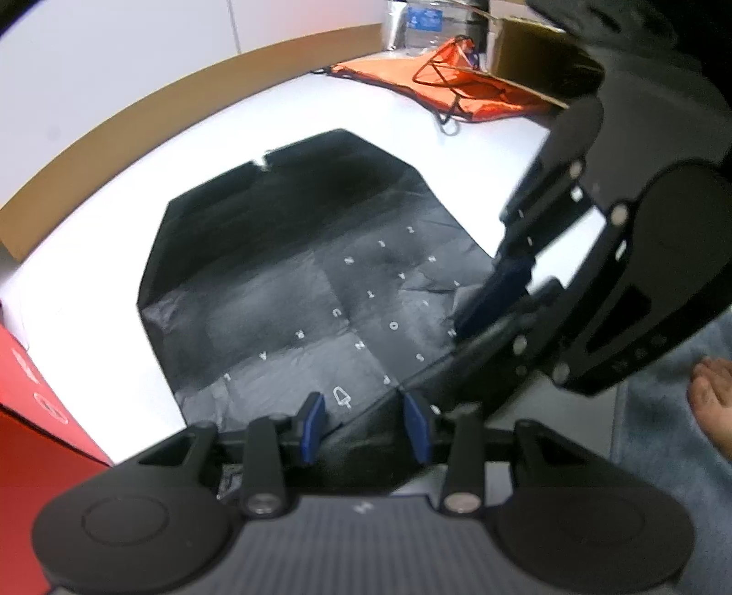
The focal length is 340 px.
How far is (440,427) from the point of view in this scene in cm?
10.1

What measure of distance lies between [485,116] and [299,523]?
1.378ft

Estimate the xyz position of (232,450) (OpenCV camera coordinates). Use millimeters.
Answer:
(-39, 37, 89)

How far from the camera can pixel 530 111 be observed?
34.0cm

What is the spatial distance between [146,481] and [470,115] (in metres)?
0.415

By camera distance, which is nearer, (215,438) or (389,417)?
(215,438)

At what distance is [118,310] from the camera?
202 millimetres

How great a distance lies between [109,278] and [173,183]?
132 millimetres

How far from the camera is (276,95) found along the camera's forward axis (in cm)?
41.7

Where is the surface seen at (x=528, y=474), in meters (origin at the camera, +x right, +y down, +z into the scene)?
(0.039, 0.036, 0.067)

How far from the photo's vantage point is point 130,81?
0.305 meters

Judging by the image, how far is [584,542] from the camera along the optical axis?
41 millimetres

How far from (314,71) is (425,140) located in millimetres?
390

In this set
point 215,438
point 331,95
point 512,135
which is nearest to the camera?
point 215,438

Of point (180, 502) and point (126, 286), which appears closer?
point (180, 502)

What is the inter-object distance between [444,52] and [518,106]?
239mm

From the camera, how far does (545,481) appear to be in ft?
0.203

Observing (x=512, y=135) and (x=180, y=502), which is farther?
(x=512, y=135)

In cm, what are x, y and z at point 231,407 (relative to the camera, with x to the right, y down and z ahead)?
(-6.5, 4.1, 15.5)

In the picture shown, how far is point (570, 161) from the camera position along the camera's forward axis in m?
0.101

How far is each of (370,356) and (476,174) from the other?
0.185 metres

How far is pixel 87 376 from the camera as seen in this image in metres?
0.173

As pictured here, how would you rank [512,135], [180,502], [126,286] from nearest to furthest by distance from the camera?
[180,502] → [126,286] → [512,135]
